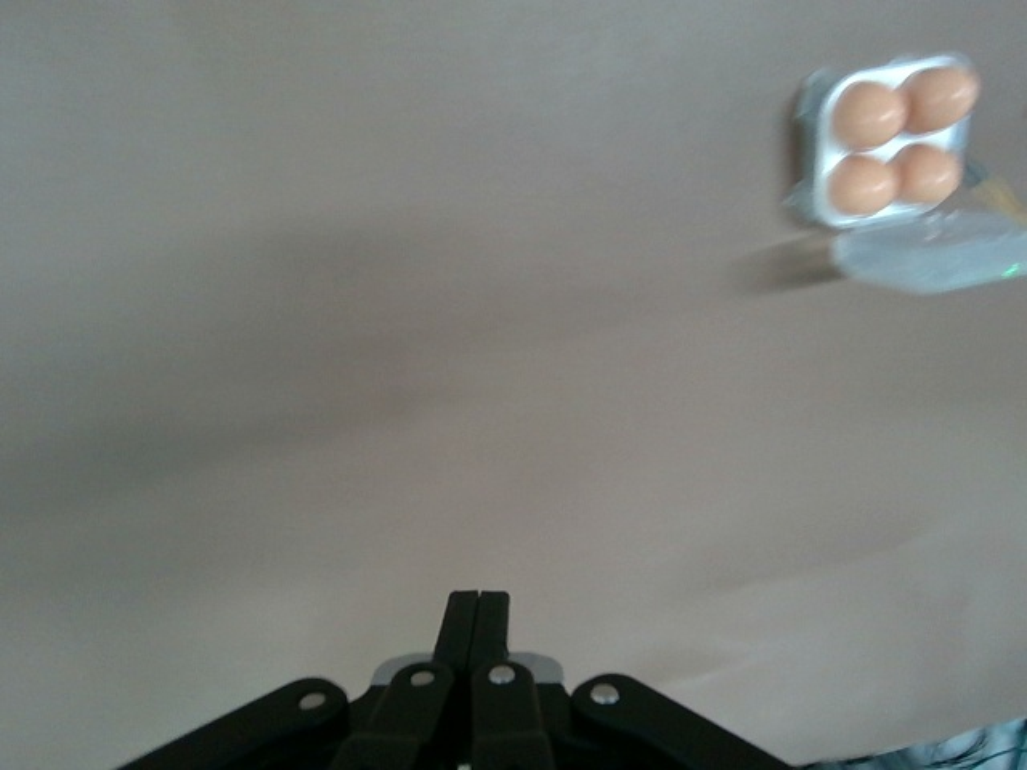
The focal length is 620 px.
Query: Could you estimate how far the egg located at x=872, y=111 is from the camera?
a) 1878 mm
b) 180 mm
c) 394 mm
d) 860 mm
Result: c) 394 mm
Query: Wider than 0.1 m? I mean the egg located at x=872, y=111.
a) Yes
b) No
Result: b) No
